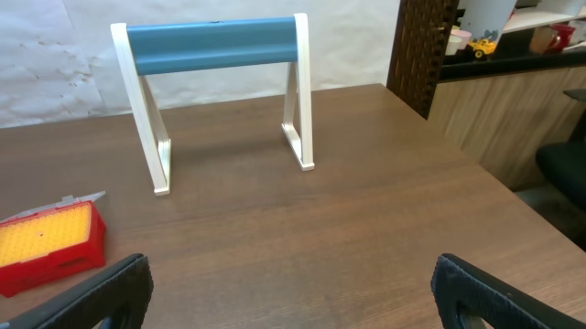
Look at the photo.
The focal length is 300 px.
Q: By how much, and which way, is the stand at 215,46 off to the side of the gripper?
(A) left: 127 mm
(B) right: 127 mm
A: (A) left: 127 mm
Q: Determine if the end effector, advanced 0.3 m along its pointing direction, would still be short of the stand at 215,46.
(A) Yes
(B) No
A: (A) Yes
